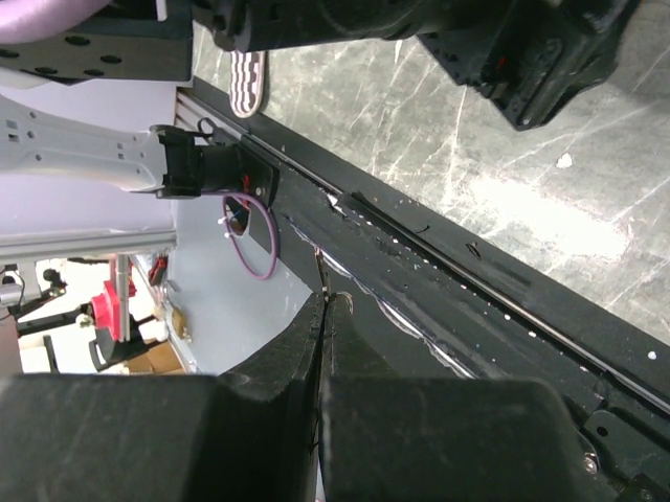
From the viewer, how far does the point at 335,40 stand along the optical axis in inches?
6.08

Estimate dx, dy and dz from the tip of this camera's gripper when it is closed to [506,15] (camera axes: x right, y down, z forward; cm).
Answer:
(7.1, -11.3, 1.5)

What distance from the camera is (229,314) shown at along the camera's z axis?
69.7 cm

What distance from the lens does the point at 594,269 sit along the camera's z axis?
9.99 inches

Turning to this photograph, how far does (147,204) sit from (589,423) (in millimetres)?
835

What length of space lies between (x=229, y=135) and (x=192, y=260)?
0.306 m

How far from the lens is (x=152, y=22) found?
0.402 ft

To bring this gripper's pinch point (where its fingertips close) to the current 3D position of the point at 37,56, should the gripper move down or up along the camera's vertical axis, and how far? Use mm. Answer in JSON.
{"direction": "up", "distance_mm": 77}

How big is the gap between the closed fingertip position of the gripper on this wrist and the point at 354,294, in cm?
28.2

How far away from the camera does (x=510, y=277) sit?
302 mm

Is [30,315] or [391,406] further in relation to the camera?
[30,315]

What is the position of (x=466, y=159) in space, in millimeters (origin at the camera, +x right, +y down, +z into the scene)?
(95, -69, 316)

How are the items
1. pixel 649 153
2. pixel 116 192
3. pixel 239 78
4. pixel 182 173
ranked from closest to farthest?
pixel 649 153
pixel 182 173
pixel 239 78
pixel 116 192

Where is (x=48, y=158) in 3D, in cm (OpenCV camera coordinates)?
(-25.6, -7.9, 35.4)

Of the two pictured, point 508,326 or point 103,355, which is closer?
point 508,326

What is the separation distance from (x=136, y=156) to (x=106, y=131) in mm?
40

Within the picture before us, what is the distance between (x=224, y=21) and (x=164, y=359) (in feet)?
8.325

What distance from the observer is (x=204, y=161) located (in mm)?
541

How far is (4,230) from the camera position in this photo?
0.700 meters

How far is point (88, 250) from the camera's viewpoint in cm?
78.5

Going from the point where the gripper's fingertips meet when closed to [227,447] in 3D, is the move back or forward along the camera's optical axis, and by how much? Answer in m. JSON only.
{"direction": "back", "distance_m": 0.110}

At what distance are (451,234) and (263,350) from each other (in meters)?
0.270

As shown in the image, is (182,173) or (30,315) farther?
(30,315)

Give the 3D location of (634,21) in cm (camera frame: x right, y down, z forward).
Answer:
(16.1, -12.6, 22.5)

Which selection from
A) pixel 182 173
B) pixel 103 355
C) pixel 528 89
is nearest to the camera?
pixel 528 89

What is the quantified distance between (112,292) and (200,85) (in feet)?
3.123

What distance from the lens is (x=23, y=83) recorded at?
6.08 inches
